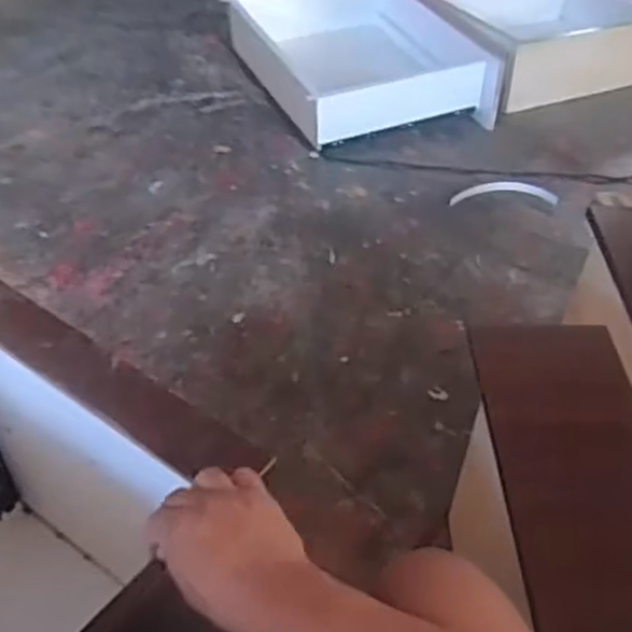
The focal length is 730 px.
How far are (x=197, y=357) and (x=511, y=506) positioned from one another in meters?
0.77

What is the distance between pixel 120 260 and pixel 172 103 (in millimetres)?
703

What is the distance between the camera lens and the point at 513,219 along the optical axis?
1.71m

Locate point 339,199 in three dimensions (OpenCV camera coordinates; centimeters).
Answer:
(5.7, -27.2, 172.0)

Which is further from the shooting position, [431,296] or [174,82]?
[174,82]

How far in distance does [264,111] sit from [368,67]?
32.4 centimetres

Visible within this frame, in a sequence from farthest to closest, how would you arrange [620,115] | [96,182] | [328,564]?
[620,115] > [96,182] > [328,564]

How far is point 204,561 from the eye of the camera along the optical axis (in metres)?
0.52

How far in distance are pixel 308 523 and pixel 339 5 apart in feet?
5.12

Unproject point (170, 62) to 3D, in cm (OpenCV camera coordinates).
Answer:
(-44.1, -77.5, 229.5)

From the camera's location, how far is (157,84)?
217.3 cm

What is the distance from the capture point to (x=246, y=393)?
1.29 m

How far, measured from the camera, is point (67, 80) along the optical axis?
220.2cm

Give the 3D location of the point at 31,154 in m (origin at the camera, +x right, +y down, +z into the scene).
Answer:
(-0.691, -0.395, 1.860)

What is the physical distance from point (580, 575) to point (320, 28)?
1.81m

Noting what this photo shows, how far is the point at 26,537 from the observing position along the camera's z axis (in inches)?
41.85

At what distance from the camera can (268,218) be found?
166.9 centimetres

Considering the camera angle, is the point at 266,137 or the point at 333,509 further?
the point at 266,137

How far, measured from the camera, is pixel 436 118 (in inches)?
78.48

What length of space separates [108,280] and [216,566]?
3.525 feet

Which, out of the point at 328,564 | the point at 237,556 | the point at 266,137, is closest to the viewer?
the point at 237,556

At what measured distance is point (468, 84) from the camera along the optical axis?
1.94 meters

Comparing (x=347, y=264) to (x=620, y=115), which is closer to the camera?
(x=347, y=264)
